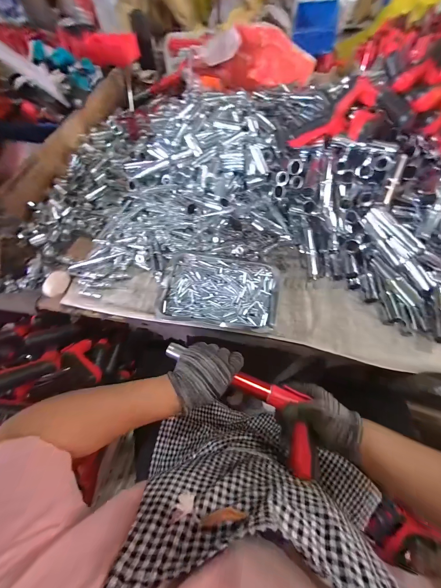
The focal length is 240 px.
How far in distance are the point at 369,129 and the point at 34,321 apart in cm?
87.8

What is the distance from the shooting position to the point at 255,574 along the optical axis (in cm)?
17.9

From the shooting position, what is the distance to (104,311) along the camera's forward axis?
0.550 meters

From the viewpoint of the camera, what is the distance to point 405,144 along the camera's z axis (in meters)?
0.530

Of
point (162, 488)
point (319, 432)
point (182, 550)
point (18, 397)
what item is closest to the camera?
point (182, 550)

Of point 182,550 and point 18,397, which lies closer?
point 182,550

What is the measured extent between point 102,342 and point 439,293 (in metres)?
0.760

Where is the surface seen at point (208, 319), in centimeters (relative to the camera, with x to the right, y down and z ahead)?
(-2.4, 5.3, 50.0)

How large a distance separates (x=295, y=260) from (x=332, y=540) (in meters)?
0.488

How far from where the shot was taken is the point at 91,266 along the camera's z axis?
589 mm

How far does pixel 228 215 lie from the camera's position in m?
0.618

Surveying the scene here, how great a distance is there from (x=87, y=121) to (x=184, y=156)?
1.557ft

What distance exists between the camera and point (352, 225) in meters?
0.544

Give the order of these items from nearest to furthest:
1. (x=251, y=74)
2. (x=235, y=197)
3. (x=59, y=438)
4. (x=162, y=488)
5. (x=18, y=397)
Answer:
(x=162, y=488) < (x=59, y=438) < (x=18, y=397) < (x=235, y=197) < (x=251, y=74)

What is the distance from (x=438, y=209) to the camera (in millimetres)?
483

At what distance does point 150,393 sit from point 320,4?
2741 millimetres

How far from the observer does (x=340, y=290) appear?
0.536 metres

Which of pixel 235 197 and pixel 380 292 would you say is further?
pixel 235 197

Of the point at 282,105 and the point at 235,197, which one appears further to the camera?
the point at 282,105

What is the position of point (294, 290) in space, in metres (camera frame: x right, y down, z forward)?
(0.171, -0.007, 0.553)

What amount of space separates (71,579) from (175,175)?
2.299 ft

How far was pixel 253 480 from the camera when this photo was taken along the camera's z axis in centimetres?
29.9

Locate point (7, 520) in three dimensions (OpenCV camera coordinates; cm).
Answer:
(-18.1, 19.2, 20.3)
